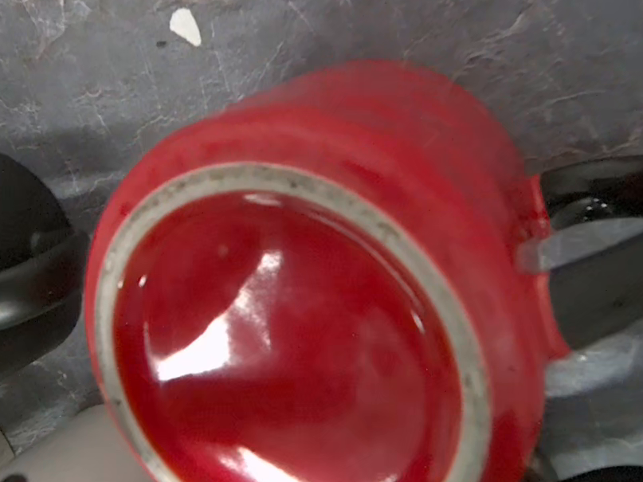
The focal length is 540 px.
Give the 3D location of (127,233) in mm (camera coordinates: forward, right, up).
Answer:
(88, -33, 1)

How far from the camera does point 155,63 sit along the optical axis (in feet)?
0.560

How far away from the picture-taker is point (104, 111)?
18.2 cm

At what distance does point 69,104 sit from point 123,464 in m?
0.124

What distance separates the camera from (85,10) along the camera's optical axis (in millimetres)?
171

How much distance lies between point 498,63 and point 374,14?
0.035 meters

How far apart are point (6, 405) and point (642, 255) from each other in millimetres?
262

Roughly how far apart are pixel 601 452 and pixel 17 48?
22.9cm

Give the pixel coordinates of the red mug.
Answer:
(290, 370)

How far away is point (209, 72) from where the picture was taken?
16.7 centimetres

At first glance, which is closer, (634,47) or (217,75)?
(634,47)

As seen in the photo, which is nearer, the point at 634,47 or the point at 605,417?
the point at 634,47

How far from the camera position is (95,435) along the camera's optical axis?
20.4cm

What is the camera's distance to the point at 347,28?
15.1cm

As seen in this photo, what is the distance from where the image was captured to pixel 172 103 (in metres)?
0.174

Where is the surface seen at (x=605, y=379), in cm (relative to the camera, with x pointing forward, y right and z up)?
(16.4, 7.8, -3.6)

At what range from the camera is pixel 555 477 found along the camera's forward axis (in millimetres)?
177
